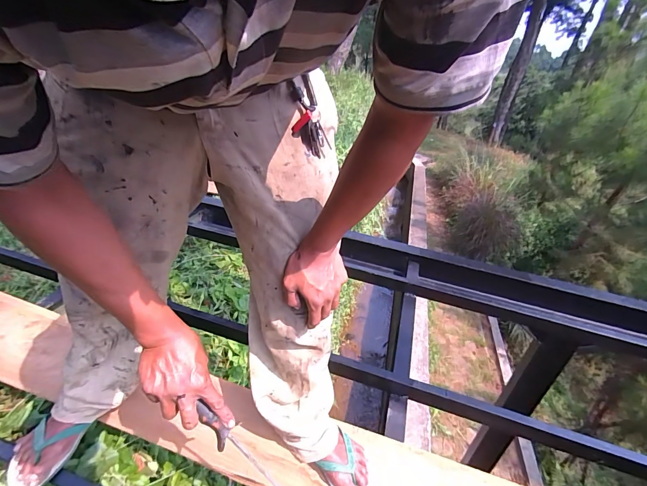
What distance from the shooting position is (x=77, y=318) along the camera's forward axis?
60.1 cm

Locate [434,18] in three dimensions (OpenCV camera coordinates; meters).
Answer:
(0.077, -0.156, 0.230)

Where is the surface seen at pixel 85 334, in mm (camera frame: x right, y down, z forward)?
(-461, 178, 641)

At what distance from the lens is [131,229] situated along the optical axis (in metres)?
0.554

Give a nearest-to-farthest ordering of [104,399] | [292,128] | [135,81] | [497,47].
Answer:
[135,81], [497,47], [292,128], [104,399]

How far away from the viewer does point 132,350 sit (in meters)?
0.725

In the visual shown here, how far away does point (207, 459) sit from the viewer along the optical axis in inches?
28.97

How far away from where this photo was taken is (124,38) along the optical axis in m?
0.175

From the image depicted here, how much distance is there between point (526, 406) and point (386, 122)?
73.13 inches

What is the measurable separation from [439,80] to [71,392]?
2.869ft

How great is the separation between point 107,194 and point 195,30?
0.423 m

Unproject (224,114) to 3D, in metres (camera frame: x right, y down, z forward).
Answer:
(-0.144, -0.186, 0.480)

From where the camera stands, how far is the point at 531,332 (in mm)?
1609

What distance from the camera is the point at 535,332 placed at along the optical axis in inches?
63.71

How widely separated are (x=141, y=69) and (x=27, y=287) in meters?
1.892

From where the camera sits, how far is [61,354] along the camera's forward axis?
0.947 m

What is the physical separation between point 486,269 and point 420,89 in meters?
1.445

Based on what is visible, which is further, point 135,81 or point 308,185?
point 308,185

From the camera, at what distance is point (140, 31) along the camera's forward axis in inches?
6.84

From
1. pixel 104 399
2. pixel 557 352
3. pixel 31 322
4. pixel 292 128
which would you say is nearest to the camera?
pixel 292 128

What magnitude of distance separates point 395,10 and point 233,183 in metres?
0.344

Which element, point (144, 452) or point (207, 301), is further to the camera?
point (207, 301)
